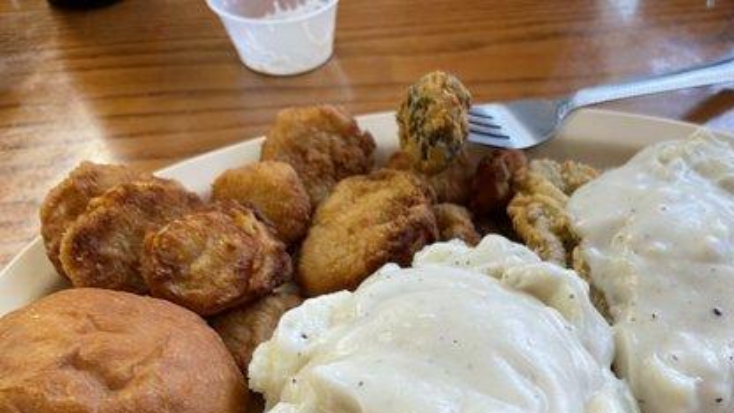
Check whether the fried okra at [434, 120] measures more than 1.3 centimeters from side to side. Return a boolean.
true
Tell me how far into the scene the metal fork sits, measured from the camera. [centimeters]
60.2 centimeters
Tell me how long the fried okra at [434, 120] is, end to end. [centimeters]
4.4 centimeters
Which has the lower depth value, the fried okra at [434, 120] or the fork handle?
the fried okra
